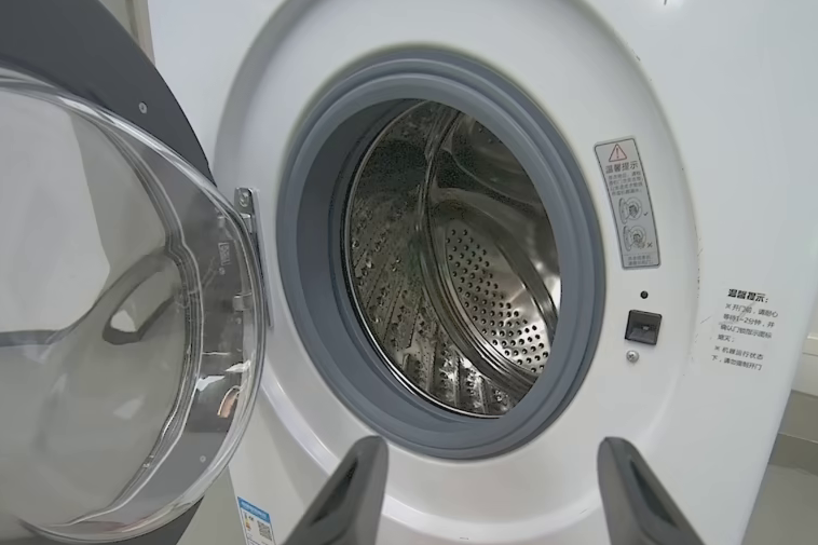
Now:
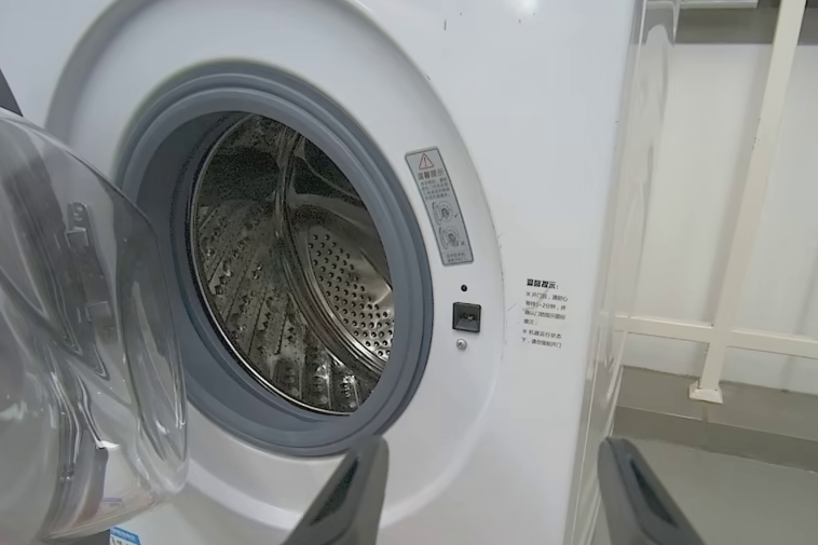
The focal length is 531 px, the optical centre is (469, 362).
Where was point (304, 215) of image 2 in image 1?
[445, 209]
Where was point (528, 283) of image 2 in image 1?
[730, 294]
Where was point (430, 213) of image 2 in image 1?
[615, 210]
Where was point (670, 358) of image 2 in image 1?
[814, 379]
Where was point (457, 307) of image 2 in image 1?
[632, 315]
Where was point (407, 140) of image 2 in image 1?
[600, 130]
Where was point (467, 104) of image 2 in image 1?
[681, 89]
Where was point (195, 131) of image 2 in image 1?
[365, 119]
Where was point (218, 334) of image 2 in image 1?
[361, 323]
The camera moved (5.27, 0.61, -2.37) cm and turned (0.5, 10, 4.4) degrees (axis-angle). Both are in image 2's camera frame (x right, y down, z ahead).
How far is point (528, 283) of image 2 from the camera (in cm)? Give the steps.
Same point in image 1: (730, 294)
Lens distortion: small
With the camera's turn undone = (730, 294) rotated by (-0.5, -10, -4.4) degrees = (618, 288)
Parallax in x = 618 - 528 = 90 px
Pixels from centre = 618 - 469 = 149 px
Depth = (focal length · move right - pixels from centre · move ahead) / parallax = (531 · 5.27 - 149 · (-2.37)) / 90 = (2798.37 - (-353.13)) / 90 = 3151.5 / 90 = 35.0 cm
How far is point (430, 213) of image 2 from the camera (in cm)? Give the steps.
Same point in image 1: (615, 210)
Lens distortion: small
With the camera's turn undone = (615, 210) rotated by (-0.5, -10, -4.4) degrees = (507, 213)
Parallax in x = 507 - 430 = 77 px
Pixels from centre = 507 - 469 = 38 px
Depth = (focal length · move right - pixels from centre · move ahead) / parallax = (531 · 5.27 - 38 · (-2.37)) / 77 = (2798.37 - (-90.06)) / 77 = 2888.43 / 77 = 37.5 cm
